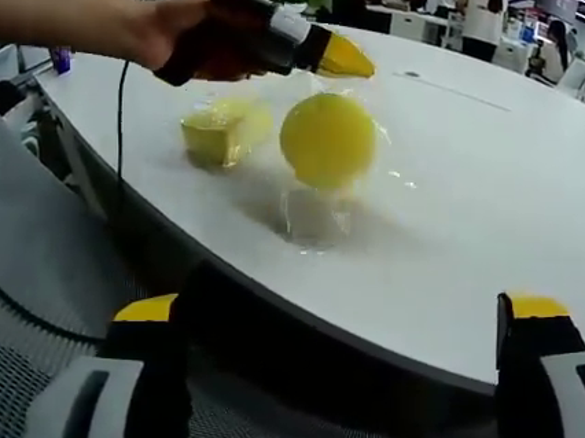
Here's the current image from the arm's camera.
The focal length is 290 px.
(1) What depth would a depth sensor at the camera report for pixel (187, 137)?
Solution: 11.9 inches.
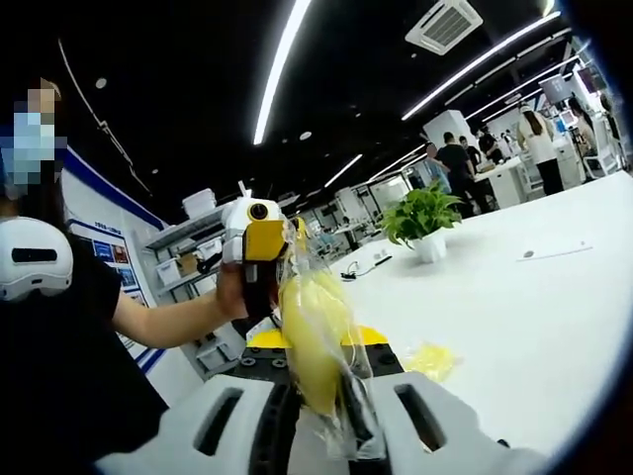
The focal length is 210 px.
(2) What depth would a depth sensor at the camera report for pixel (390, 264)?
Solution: 43.1 inches.
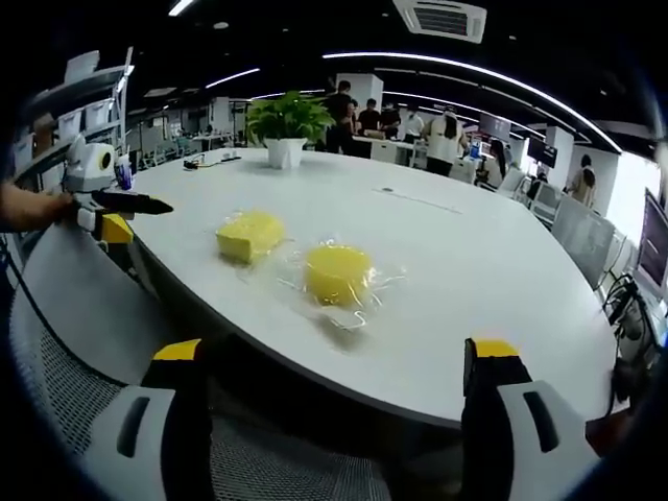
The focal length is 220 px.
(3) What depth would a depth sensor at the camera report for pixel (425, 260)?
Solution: 13.5 inches.
